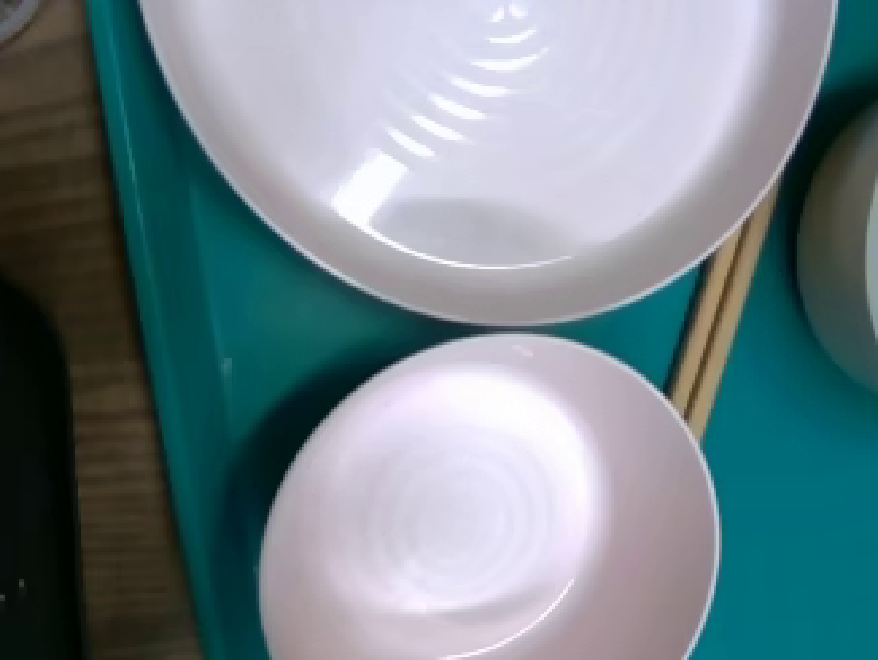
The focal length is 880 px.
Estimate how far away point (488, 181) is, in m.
0.242
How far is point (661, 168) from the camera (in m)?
0.254
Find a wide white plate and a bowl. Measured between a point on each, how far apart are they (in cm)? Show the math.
Wide white plate: pixel (496, 109), depth ≈ 24.0 cm
Bowl: pixel (488, 556), depth ≈ 25.9 cm
Gap across the image ≈ 12.5 cm
Depth gap = 25.9 - 24.0 = 1.9 cm
Straight-line distance = sqrt(gap across the image^2 + depth gap^2) = sqrt(12.5^2 + 1.9^2) = 12.6 cm
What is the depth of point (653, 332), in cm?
26.7
